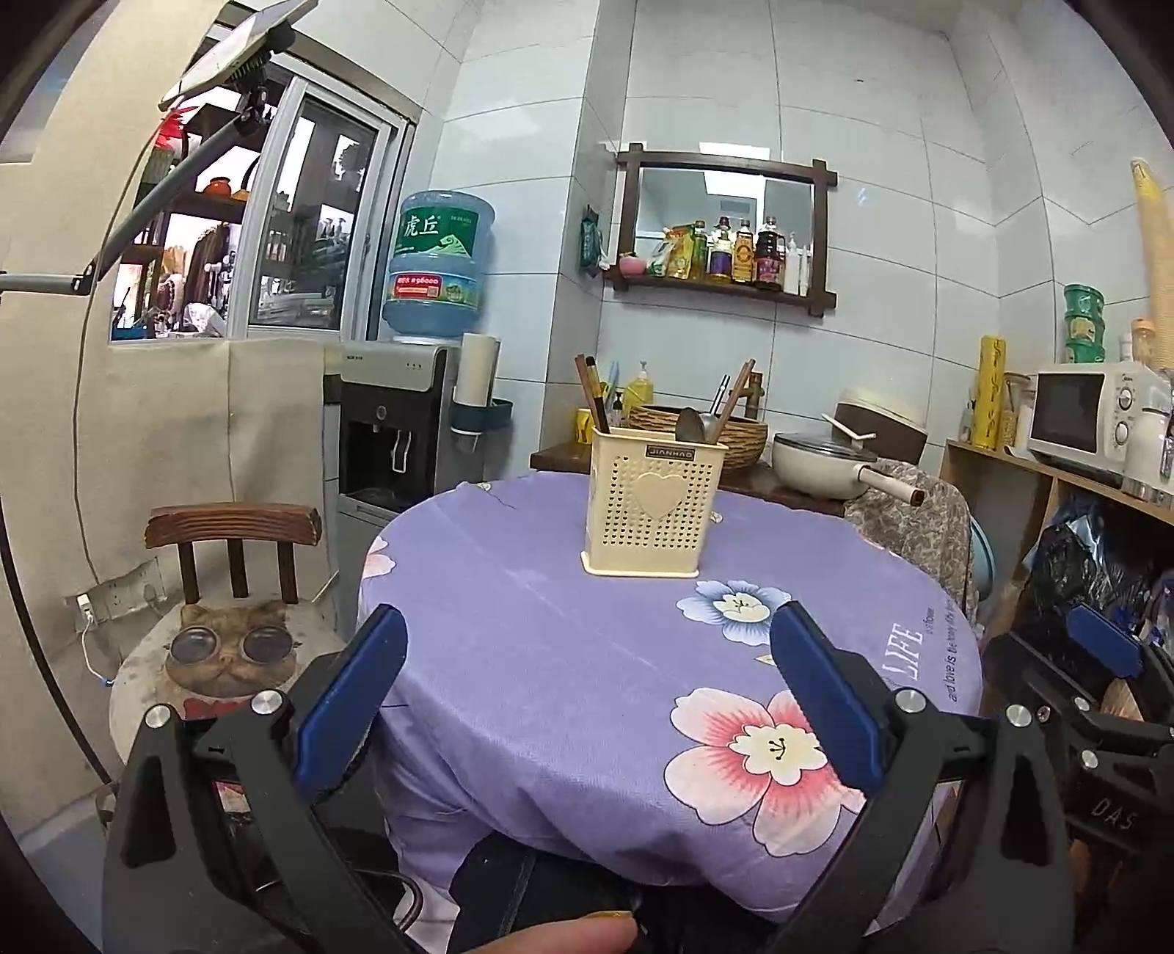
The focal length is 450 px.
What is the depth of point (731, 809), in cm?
19.2
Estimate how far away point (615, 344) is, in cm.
150.7
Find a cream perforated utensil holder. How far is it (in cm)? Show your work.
Location: (654, 485)
Edge pixels: (588, 499), (710, 511)
Span in pixels = √((710 - 588)² + (511 - 499)²) = 123 px
Actual span ≈ 13.6 cm
Distance = focal length × actual span / span in pixels = 450 × 13.6 / 123 = 49.8 cm
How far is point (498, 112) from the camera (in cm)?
106.5
